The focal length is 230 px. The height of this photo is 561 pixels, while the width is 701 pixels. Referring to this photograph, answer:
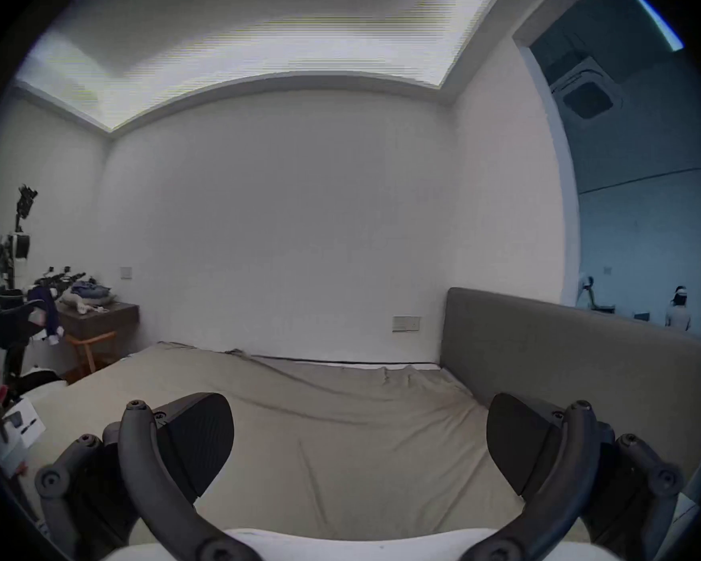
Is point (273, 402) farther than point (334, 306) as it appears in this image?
No

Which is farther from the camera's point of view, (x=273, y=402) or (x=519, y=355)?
(x=273, y=402)

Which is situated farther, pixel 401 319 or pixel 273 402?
pixel 401 319

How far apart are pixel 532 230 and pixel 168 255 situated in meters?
2.12

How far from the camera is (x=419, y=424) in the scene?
731mm

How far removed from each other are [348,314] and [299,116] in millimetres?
1370

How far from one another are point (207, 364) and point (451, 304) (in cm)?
149.9

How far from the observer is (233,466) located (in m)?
0.46

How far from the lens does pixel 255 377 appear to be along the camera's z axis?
3.436 ft

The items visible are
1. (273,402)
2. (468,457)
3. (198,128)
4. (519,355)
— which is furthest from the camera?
(198,128)

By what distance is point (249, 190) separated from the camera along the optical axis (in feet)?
4.25

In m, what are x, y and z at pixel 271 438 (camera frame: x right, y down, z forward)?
(-0.271, 0.528, 0.617)

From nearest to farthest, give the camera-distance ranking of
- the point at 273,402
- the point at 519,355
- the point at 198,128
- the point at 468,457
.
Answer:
the point at 468,457 < the point at 519,355 < the point at 273,402 < the point at 198,128

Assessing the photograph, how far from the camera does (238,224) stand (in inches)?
51.41

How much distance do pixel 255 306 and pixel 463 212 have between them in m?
1.43

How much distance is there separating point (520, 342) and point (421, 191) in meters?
1.06

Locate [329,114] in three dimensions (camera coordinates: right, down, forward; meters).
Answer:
(-0.152, -1.128, 1.280)

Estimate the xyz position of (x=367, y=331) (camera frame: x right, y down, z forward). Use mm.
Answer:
(107, 313, 1378)

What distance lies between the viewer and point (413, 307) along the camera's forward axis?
1380 mm

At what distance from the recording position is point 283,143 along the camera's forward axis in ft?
4.21

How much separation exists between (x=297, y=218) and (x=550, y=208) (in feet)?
4.22

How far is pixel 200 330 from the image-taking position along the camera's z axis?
4.364 feet

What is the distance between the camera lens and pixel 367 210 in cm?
133.6
